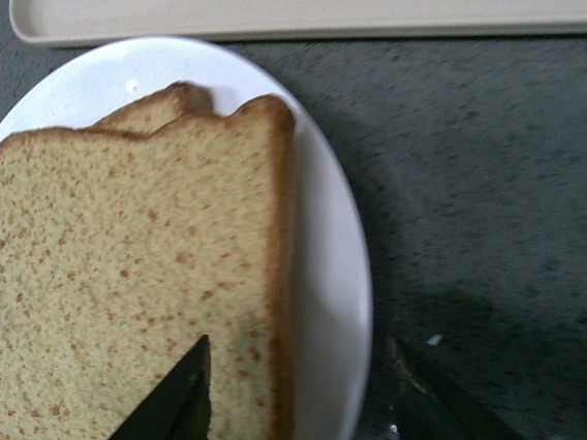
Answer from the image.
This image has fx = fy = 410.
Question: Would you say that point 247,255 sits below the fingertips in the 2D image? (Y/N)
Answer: N.

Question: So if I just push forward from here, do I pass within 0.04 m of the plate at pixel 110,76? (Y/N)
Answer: N.

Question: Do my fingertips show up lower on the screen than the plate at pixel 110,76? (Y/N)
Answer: Y.

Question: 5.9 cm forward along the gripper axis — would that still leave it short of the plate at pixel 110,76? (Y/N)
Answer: Y.

